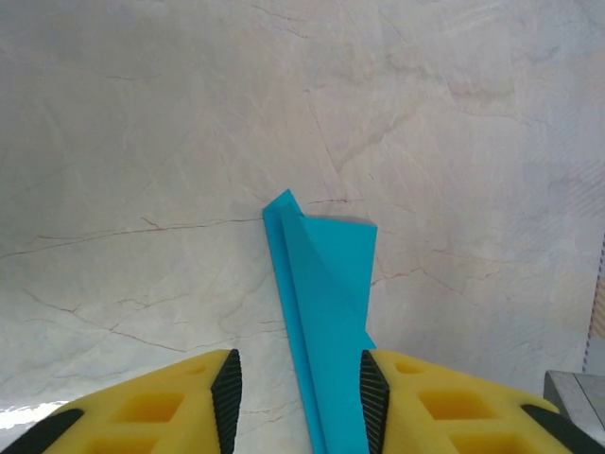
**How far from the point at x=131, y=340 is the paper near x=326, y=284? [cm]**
It's about 9.3 centimeters.

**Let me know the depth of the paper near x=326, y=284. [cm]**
Approximately 18.9 centimeters.

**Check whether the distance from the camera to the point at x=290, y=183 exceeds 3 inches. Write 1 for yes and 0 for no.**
1

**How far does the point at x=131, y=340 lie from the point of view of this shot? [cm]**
About 13.7 centimeters.

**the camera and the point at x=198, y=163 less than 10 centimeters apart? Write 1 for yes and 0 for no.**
0

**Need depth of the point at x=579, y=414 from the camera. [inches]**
Approximately 5.4 inches.

